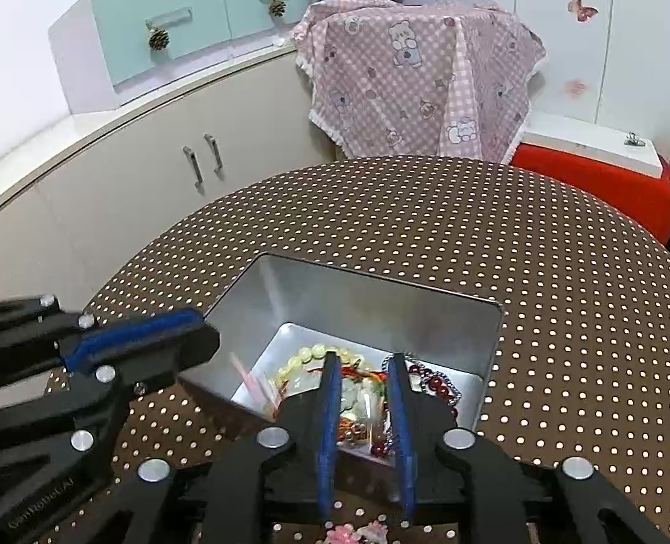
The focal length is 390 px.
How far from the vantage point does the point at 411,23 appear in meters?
0.811

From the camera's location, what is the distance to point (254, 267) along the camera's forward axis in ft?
0.731

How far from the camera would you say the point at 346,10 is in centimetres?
97.0

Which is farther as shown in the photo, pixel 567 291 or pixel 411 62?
pixel 411 62

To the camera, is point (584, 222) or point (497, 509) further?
point (584, 222)

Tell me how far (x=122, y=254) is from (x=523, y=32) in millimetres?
1359

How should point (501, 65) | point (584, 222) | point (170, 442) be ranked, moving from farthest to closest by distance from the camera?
point (501, 65)
point (584, 222)
point (170, 442)

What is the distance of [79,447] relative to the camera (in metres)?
0.079

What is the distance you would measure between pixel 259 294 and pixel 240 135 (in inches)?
31.20

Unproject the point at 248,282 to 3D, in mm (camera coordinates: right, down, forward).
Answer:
(-50, 6, 221)

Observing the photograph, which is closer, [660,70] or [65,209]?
[65,209]

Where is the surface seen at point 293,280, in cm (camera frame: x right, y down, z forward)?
(-2.4, 0.5, 23.0)

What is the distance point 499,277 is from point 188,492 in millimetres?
262

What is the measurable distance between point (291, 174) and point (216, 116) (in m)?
0.522

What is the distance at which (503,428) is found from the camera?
0.188 metres

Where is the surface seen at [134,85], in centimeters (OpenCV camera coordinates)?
(-46.5, -42.0, 72.9)

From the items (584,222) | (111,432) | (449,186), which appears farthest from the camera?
(449,186)

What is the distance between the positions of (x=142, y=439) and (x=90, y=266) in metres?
0.604

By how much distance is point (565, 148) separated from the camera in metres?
1.142

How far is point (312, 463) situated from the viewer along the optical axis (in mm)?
74

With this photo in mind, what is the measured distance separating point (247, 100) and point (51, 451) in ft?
3.151

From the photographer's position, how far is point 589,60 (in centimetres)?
109.6

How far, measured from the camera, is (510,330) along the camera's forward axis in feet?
0.775
